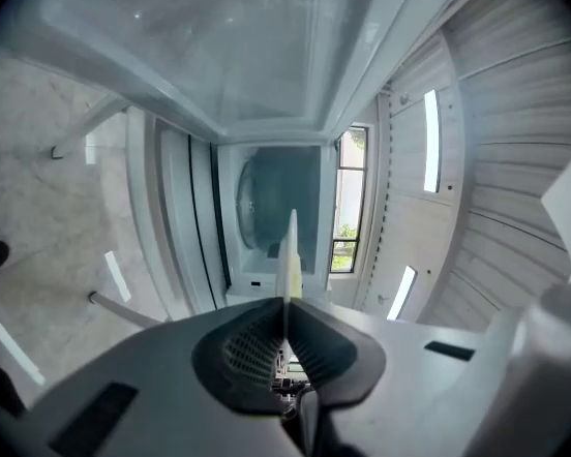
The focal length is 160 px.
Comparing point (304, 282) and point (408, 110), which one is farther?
point (408, 110)

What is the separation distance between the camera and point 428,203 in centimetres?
163.9

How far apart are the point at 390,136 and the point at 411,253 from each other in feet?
7.032

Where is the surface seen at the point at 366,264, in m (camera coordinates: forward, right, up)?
(3.196, 1.792, -0.800)

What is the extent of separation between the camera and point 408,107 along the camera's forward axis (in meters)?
1.685

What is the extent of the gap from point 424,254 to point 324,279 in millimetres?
2321

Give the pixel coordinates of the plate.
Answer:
(290, 253)

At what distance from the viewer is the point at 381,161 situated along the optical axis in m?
2.523

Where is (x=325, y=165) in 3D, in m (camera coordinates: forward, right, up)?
(0.253, 0.069, 0.108)

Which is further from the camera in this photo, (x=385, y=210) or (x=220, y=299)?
(x=385, y=210)

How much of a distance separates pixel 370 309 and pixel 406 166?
3069mm

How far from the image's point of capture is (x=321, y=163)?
0.833 feet

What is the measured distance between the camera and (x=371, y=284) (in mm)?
3218

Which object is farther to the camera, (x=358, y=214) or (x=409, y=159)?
(x=358, y=214)

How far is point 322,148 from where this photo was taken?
0.247 metres

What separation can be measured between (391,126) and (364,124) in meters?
0.515

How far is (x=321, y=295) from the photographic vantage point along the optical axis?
1.049 feet

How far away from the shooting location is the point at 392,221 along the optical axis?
2.523 meters
